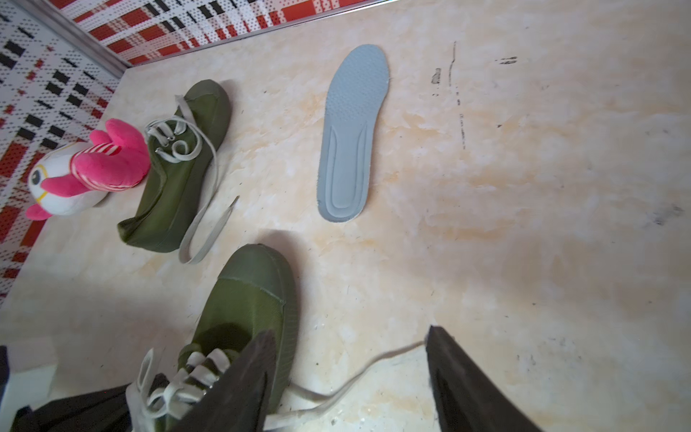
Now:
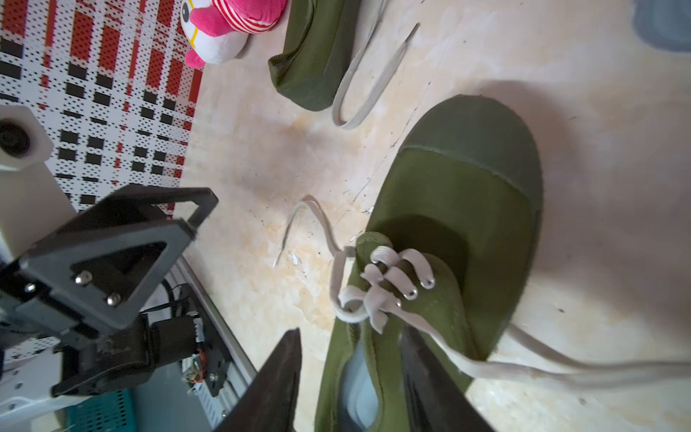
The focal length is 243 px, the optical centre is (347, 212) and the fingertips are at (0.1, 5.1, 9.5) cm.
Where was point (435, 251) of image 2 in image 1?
[233, 346]
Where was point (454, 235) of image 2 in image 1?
[245, 333]
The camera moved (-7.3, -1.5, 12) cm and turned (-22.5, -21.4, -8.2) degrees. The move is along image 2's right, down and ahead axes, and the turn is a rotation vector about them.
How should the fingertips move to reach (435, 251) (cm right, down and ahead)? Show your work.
Match in image 1: (233, 346)
Lens distortion: small
Without the rotation = (233, 346) rotated by (22.5, 21.4, 8.2) degrees = (330, 224)
Disparity in x = 330 - 435 = -105 px
Pixels from centre = 330 - 347 = -17 px
Depth = (focal length · move right - pixels from centre · move ahead) / disparity = (243 · (-7.3) - (-17) · 12) / (-105) = (-1773.9 - (-204)) / (-105) = -1569.9 / (-105) = 15.0 cm
Right of the camera = (x - centre x) · depth / focal length = (435 - 347) · 15.0 / 243 = 5.4 cm
Down from the camera = (y - centre y) · depth / focal length = (251 - 212) · 15.0 / 243 = 2.4 cm
From the fingertips = (right, down, depth) - fingertips = (5.4, 2.4, 15.0) - (0.1, 5.1, 9.5) = (5.3, -2.7, 5.5) cm
Would the fingertips close on that exact spot? no
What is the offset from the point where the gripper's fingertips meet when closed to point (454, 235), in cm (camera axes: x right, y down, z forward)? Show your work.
Match in image 1: (245, 333)
Lens distortion: small
Without the rotation = (245, 333) rotated by (22.5, 21.4, 8.2) degrees = (339, 217)
Disparity in x = 339 - 454 = -115 px
Pixels from centre = 339 - 347 = -8 px
Depth = (focal length · move right - pixels from centre · move ahead) / disparity = (243 · (-7.3) - (-8) · 12) / (-115) = (-1773.9 - (-96)) / (-115) = -1677.9 / (-115) = 14.6 cm
Right of the camera = (x - centre x) · depth / focal length = (454 - 347) · 14.6 / 243 = 6.4 cm
Down from the camera = (y - centre y) · depth / focal length = (235 - 212) · 14.6 / 243 = 1.4 cm
From the fingertips = (right, down, depth) - fingertips = (6.4, 1.4, 14.6) - (0.1, 5.1, 9.5) = (6.3, -3.7, 5.1) cm
Would the fingertips close on that exact spot? no
